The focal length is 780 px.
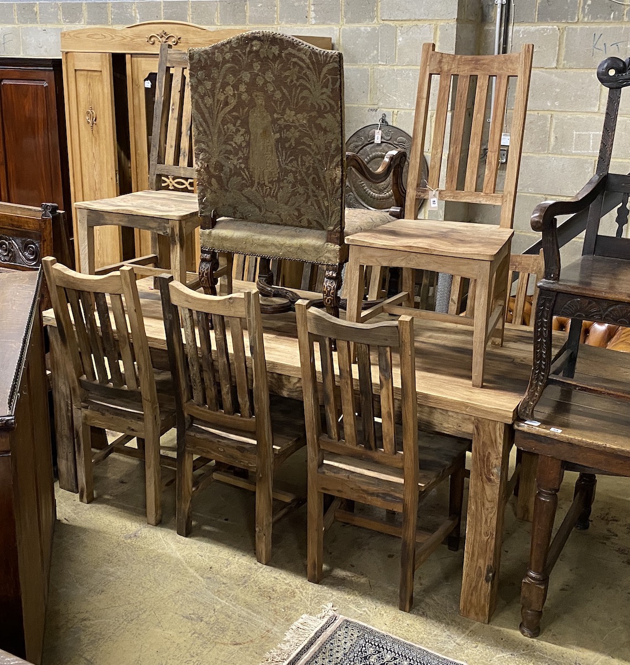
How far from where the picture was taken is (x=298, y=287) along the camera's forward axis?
4.50 m

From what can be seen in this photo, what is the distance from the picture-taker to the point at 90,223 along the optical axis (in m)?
2.99

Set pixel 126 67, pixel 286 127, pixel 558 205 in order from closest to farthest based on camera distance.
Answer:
pixel 558 205
pixel 286 127
pixel 126 67

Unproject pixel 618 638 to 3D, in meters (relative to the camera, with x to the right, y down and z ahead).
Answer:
(0.90, 0.91, 2.31)

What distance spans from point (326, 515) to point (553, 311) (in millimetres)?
1035

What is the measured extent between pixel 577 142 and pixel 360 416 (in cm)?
237

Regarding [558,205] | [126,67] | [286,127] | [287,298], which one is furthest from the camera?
[126,67]

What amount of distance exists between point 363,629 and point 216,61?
71.6 inches

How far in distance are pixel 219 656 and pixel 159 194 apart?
1874 millimetres

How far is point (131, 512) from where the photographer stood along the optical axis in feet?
9.62

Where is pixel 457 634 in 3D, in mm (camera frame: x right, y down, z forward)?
(424, 899, 2316)

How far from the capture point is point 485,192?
2844mm

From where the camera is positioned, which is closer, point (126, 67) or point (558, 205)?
point (558, 205)

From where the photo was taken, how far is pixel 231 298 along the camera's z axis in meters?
2.31

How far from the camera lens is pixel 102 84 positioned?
4.53 meters

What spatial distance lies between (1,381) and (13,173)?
12.7 feet

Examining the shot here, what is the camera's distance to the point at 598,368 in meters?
2.51

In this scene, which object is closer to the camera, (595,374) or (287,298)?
(595,374)

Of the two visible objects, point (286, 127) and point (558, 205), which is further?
point (286, 127)

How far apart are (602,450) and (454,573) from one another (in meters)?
0.80

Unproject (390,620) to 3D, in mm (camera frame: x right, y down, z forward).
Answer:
(231, 878, 2367)

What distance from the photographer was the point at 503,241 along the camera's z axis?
2.50 meters

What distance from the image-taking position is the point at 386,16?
411 centimetres
